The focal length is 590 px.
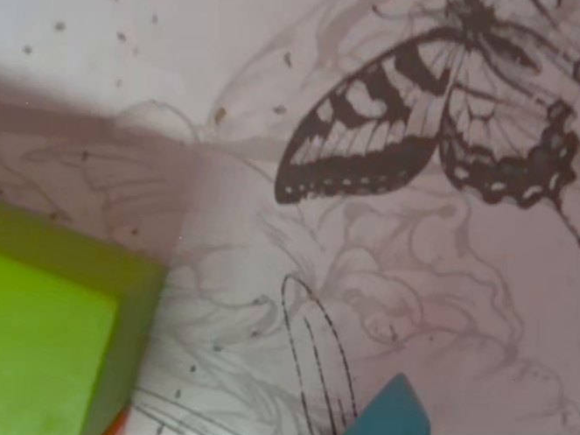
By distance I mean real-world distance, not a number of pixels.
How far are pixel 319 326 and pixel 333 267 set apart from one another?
12mm

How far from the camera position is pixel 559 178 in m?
0.118

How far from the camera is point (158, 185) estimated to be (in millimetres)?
122

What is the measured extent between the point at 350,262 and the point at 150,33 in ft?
0.187

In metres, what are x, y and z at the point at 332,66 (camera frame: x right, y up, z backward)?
(0.009, 0.027, -0.119)

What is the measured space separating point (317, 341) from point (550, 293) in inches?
1.97

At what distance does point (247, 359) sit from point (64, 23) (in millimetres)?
71

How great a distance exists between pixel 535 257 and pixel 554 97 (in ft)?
0.099

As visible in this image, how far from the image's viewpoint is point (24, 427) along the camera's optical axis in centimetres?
9.5

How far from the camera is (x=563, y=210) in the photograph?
4.66 inches

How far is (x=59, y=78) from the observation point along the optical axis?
121 mm

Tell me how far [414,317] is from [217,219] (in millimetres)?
45

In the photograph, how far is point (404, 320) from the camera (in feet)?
0.398

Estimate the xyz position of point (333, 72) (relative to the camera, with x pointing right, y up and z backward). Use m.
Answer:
(0.009, 0.026, -0.119)

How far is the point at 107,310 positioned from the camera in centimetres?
9.3

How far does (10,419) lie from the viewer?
0.311ft

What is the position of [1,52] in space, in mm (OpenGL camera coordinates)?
(-55, 29, -121)

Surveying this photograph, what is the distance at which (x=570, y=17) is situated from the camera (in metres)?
0.116
